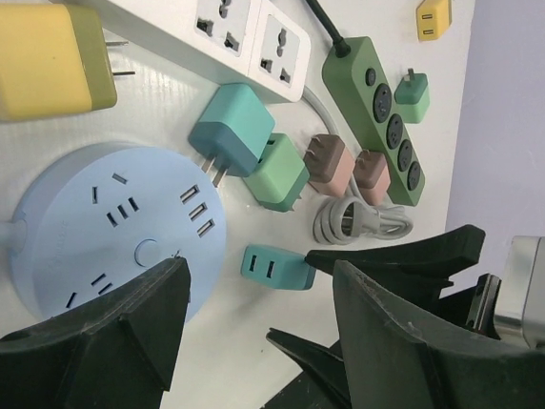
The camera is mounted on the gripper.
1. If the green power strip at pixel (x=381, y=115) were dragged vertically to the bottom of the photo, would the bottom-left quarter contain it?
no
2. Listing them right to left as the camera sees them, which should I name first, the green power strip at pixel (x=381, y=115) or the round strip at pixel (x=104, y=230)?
the green power strip
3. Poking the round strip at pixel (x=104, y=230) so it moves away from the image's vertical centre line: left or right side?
right
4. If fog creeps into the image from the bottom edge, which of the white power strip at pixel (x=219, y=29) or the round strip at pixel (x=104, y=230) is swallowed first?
the round strip
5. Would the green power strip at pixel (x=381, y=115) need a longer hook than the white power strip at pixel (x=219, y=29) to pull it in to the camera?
yes
